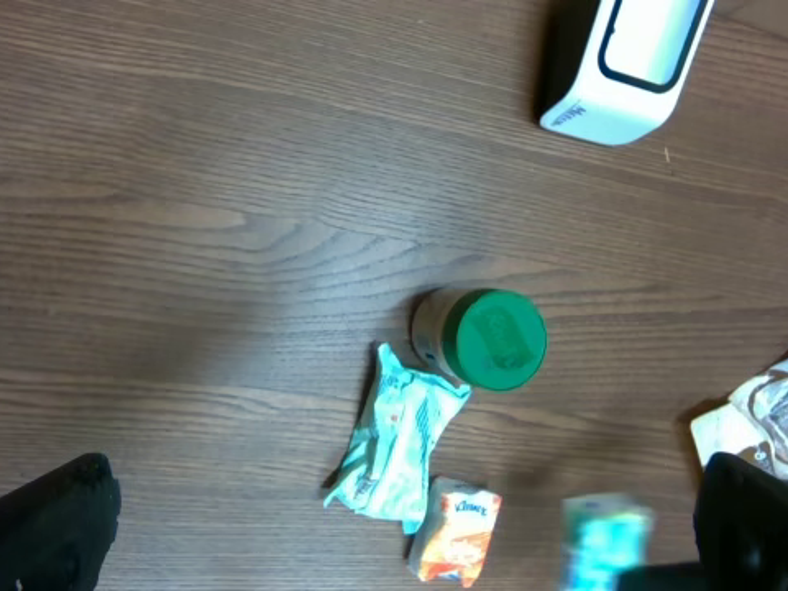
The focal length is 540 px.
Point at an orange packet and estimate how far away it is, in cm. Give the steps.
Pixel: (450, 544)
Opposite edges: (423, 525), (488, 546)
Span in pixels = √((488 - 423)² + (546 - 525)²) = 68 px
Real span ≈ 5.3 cm
Depth = focal length · real span / span in pixels = 540 · 5.3 / 68 = 42.1 cm
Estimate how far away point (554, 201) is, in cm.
44.4
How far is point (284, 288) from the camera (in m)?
0.385
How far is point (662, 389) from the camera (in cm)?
48.2
